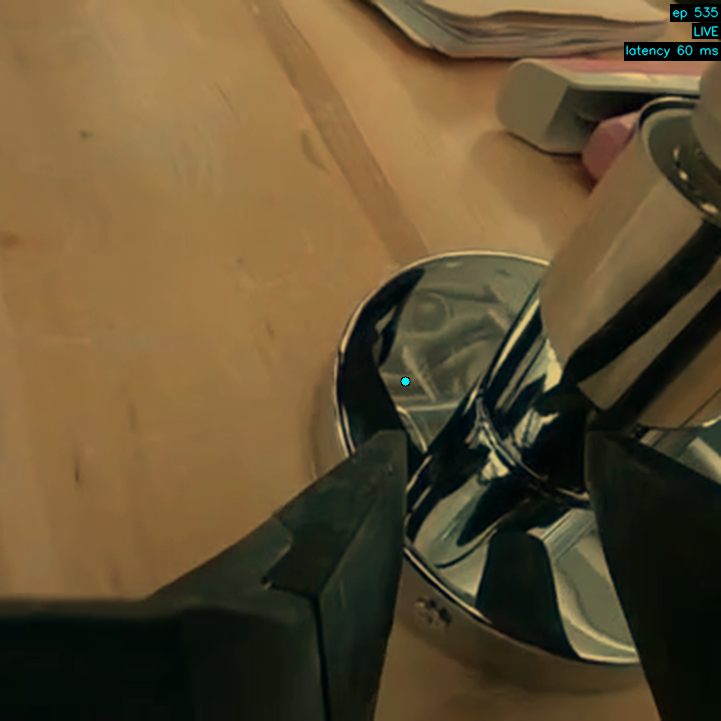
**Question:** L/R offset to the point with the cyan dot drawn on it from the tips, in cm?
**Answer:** left 2.0 centimetres

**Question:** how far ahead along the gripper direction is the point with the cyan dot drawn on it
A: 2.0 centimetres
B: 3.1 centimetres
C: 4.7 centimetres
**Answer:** B: 3.1 centimetres

